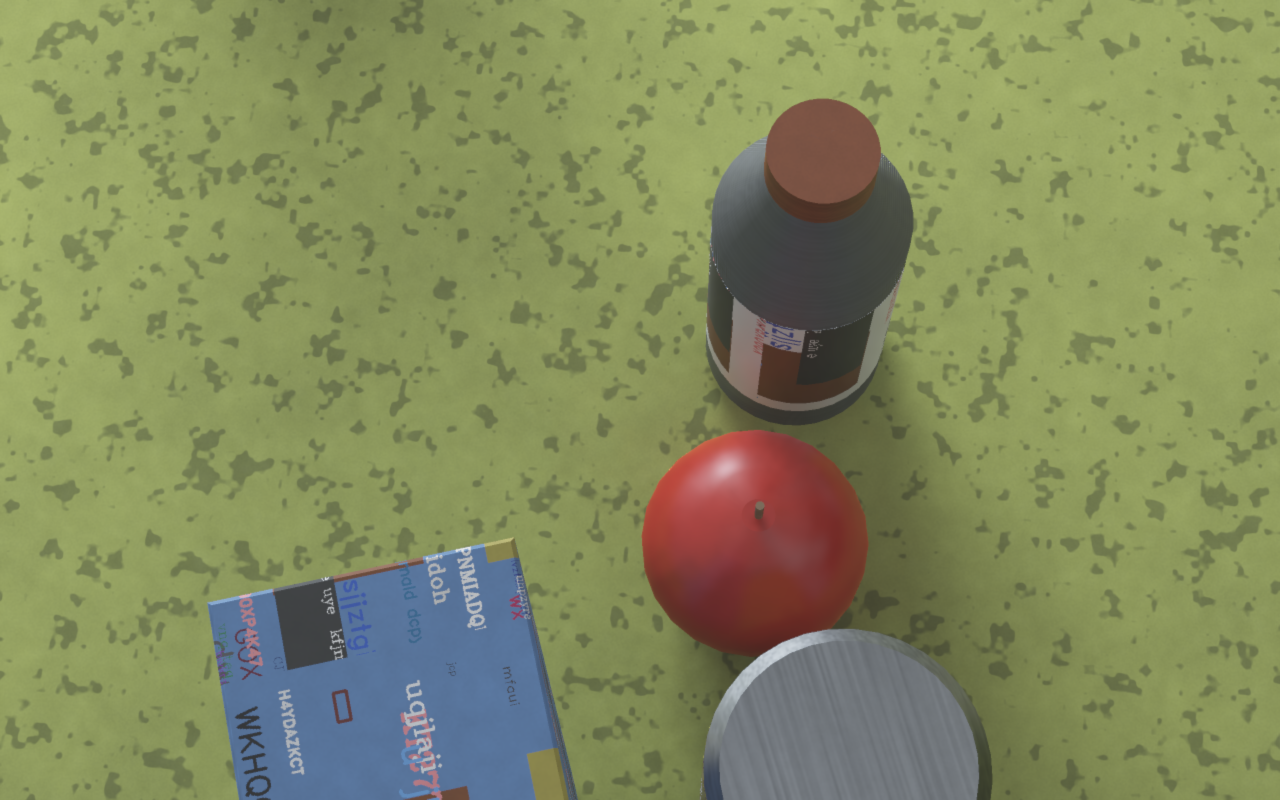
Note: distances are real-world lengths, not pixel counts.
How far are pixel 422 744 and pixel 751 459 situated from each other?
0.894 feet

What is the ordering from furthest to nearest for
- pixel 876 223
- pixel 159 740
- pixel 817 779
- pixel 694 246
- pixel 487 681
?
pixel 694 246 > pixel 159 740 > pixel 876 223 > pixel 817 779 > pixel 487 681

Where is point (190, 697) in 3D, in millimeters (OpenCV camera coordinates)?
(-138, 91, 693)

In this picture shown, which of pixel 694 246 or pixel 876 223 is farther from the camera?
pixel 694 246

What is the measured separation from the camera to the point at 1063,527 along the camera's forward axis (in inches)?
27.84

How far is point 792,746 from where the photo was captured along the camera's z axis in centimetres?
57.6

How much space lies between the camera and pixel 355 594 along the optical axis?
403 mm

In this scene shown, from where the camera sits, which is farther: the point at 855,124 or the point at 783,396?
the point at 783,396

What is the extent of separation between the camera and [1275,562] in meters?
0.70

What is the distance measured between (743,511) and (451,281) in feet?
0.48

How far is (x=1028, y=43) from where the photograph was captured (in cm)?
76.0

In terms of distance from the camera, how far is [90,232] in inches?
29.22

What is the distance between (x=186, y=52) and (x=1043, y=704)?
13.97 inches

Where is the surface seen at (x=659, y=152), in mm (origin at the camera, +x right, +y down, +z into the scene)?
(6, -82, 749)

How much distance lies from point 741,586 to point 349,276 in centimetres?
18.1

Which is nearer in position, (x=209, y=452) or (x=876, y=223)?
(x=876, y=223)

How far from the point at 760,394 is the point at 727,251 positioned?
0.275 feet

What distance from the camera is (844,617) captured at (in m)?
0.70

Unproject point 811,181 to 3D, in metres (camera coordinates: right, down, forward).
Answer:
(0.044, -0.057, 0.585)

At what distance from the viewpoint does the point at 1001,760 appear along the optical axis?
68.4 cm

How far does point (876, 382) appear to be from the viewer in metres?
0.72

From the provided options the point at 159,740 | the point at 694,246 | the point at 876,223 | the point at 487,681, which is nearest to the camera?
the point at 487,681

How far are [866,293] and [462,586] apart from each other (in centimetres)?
24.5
